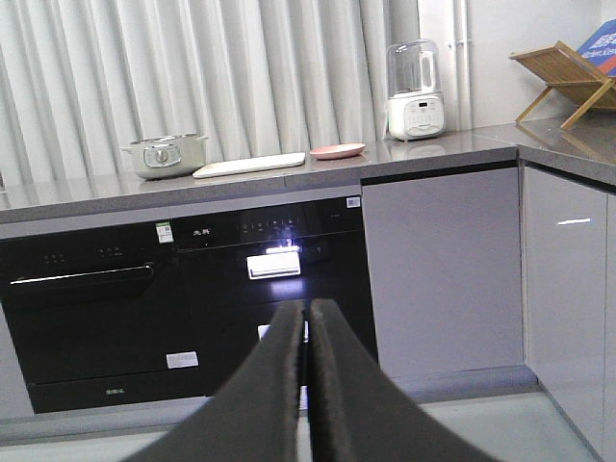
Query: Does moving the white blender to the image centre require decreasing its x-coordinate?
A) no B) yes
Result: B
Query: If the white blender swapped spots with whatever lies at the centre of the frame, would the white blender head right or left?
A) left B) right
Result: A
